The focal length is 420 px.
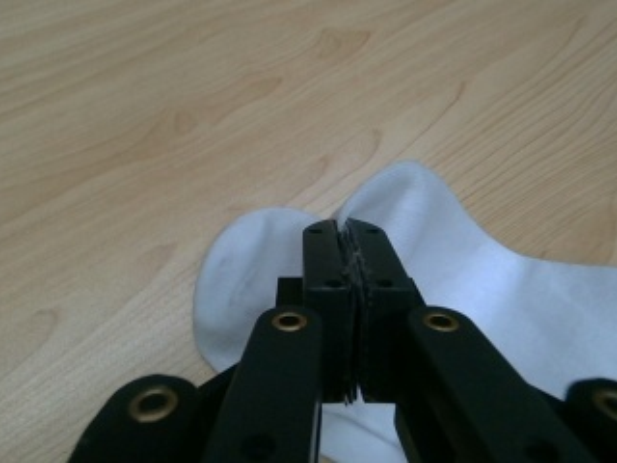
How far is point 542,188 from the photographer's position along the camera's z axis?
207 millimetres

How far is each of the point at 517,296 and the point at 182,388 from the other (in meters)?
0.157

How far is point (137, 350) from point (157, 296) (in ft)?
0.072

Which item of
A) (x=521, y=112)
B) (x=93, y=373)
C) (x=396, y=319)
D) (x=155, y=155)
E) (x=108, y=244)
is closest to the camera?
(x=396, y=319)

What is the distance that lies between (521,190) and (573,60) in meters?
0.111

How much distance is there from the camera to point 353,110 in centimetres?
22.1

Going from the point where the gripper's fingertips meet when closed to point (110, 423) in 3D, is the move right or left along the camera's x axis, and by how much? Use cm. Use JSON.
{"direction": "left", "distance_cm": 3.4}

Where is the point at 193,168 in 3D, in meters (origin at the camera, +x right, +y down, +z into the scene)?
(-0.054, -0.030, 0.197)

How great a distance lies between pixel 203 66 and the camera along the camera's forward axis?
9.01 inches

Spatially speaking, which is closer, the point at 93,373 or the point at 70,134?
the point at 93,373

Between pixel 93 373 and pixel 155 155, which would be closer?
pixel 93 373

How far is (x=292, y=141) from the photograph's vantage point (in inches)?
8.22

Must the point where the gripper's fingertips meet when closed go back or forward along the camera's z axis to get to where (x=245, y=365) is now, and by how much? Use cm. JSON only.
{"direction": "back", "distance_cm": 5.0}

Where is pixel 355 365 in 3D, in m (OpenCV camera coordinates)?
(0.010, 0.028, 0.086)

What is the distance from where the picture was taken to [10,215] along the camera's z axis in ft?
0.584

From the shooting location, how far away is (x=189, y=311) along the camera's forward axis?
165 mm

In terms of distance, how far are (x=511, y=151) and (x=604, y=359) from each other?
0.345 feet

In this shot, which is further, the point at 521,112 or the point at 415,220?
the point at 521,112

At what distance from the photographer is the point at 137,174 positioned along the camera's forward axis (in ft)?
0.633

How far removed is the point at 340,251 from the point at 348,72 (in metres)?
0.157

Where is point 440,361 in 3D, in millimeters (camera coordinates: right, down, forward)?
(20, 20, 64)

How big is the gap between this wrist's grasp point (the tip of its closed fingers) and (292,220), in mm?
72

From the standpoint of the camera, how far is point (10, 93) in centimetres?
21.0

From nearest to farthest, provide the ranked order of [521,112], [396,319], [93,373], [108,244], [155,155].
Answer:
[396,319]
[93,373]
[108,244]
[155,155]
[521,112]

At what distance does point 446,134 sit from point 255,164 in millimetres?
100

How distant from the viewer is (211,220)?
184 millimetres

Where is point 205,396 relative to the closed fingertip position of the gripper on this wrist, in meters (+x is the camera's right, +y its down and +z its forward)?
(-0.023, 0.018, -0.049)
